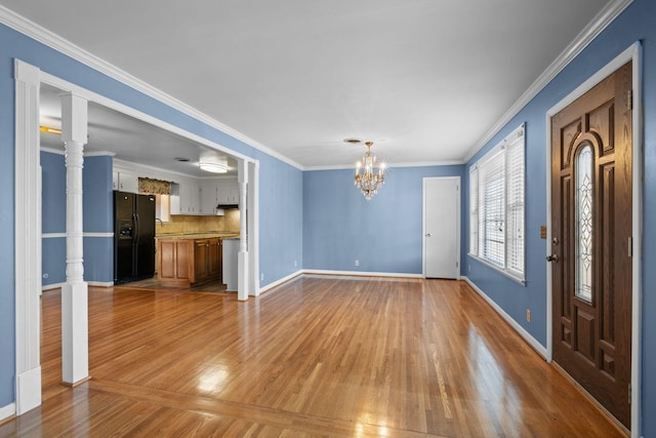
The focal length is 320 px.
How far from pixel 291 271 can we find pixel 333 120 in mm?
3852

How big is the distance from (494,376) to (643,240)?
1.45m

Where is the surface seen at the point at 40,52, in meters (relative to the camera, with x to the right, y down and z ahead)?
(-1.98, -1.14, 2.23)

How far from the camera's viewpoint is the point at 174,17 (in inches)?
81.4

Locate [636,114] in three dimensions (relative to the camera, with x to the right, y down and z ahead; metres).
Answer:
(1.67, -0.57, 1.76)

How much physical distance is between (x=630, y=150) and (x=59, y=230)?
308 inches

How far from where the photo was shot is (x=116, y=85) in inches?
111

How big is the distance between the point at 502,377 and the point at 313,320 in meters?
2.19

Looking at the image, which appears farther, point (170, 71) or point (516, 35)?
point (170, 71)

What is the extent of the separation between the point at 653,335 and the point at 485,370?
1276 mm

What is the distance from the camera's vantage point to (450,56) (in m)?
2.57

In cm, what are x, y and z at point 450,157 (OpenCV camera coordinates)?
(247, -124, 655)

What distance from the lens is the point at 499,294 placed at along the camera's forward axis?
429 cm

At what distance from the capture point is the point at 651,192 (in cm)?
166

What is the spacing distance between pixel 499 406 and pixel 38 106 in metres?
3.69

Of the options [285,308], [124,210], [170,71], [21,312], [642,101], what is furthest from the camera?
[124,210]

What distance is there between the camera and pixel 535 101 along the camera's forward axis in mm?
3189

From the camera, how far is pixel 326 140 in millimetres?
5137

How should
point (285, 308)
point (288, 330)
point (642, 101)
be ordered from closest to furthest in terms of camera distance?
point (642, 101) → point (288, 330) → point (285, 308)

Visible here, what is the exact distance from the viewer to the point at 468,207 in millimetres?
6523

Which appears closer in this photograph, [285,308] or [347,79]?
[347,79]

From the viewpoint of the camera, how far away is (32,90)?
2.15 m

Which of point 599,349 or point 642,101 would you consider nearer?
point 642,101
